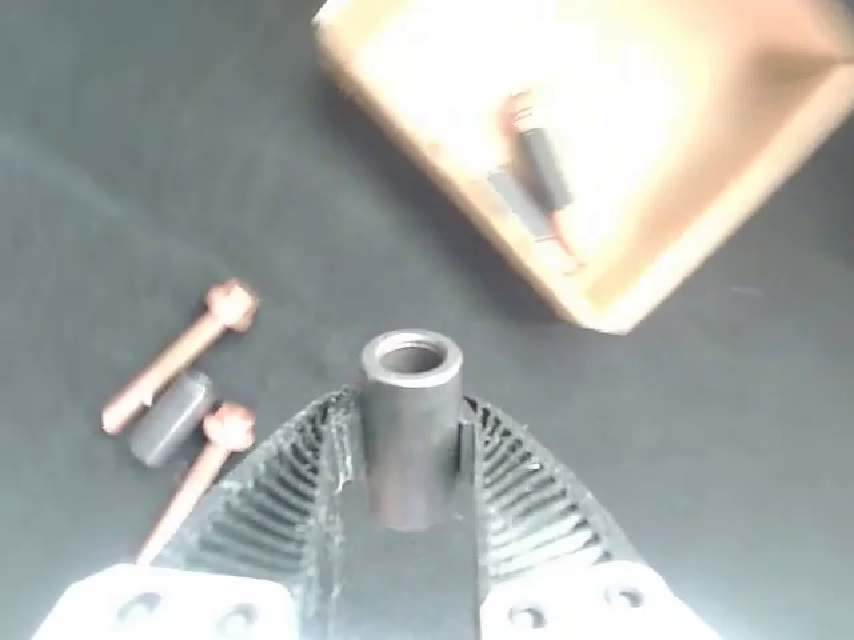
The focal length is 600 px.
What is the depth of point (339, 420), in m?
0.118
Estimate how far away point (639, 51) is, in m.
0.269
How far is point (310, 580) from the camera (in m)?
0.085
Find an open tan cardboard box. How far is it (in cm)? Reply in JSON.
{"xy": [727, 187], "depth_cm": 24.0}
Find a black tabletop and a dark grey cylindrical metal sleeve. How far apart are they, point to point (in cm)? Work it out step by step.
Black tabletop: at (135, 134), depth ≈ 25.2 cm
Dark grey cylindrical metal sleeve: at (411, 460), depth ≈ 11.9 cm
Offset in the image plane ≈ 15.5 cm
Depth offset = 25.2 − 11.9 = 13.3 cm
Total distance = √(offset in the image plane² + depth offset²) = √(15.5² + 13.3²) = 20.4 cm
